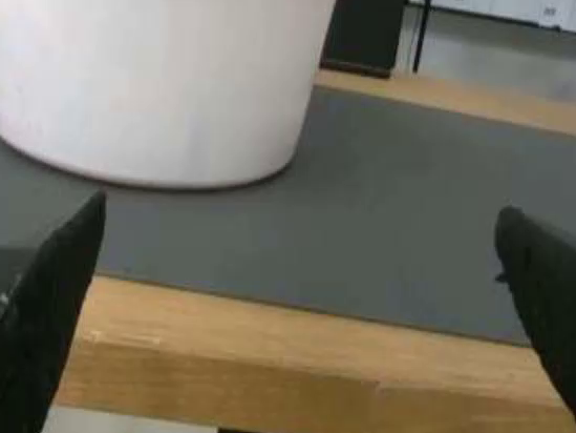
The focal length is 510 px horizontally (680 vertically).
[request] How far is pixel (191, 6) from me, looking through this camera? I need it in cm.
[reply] 22.9 centimetres.
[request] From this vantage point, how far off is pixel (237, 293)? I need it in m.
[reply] 0.214 metres.
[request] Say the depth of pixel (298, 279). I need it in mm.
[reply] 231 millimetres.
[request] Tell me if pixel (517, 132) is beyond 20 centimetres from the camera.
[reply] Yes.
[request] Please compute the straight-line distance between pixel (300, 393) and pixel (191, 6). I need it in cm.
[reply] 13.5 centimetres.
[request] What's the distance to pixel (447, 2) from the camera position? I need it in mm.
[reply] 2893 millimetres.
